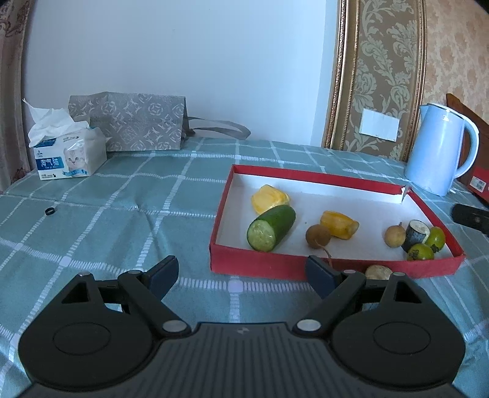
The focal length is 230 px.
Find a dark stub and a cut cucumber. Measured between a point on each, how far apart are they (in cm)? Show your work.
Dark stub: at (415, 234), depth ≈ 22.2 cm
Cut cucumber: at (271, 228), depth ≈ 21.1 cm
Gap in the image plane ≈ 18.7 cm
Depth gap = 22.2 - 21.1 = 1.1 cm
Straight-line distance = √(gap in the image plane² + depth gap²) = √(18.7² + 1.1²) = 18.7 cm
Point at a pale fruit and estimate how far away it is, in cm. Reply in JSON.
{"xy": [377, 272], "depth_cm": 16.9}
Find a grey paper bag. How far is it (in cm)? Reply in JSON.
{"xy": [131, 125], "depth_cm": 43.0}
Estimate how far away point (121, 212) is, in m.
0.262
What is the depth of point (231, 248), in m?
0.181
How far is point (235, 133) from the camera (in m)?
0.600
